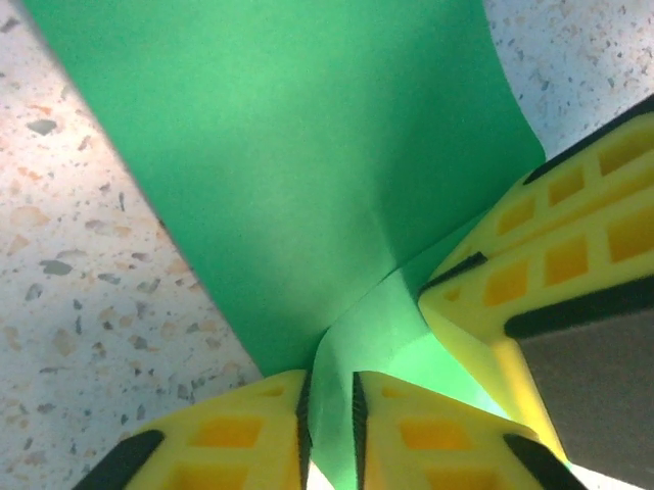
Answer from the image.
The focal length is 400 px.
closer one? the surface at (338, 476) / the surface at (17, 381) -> The surface at (17, 381).
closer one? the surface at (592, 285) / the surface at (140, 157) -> The surface at (592, 285).
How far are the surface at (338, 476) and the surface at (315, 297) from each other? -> 1.8 in.
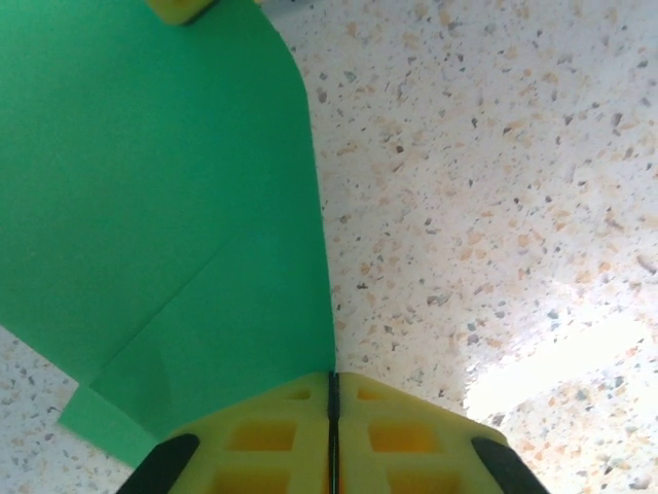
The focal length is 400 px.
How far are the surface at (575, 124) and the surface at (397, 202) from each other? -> 2.1 in.
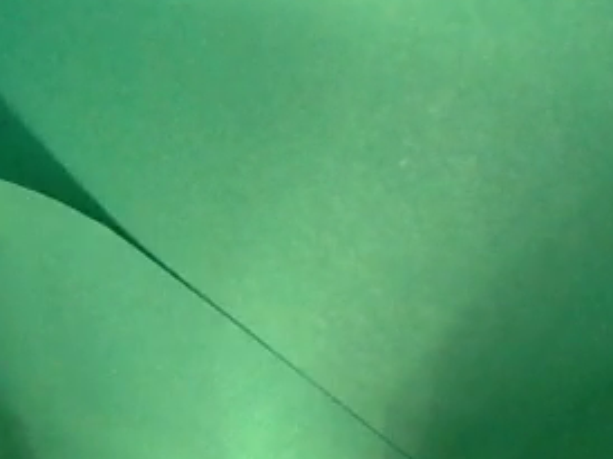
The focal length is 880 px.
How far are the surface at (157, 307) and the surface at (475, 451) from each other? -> 1.3 in.
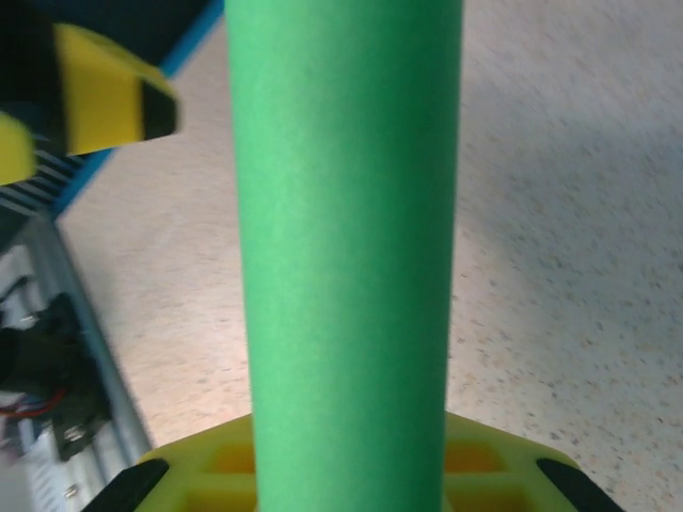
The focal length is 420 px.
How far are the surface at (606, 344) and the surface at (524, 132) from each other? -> 6.1 in.
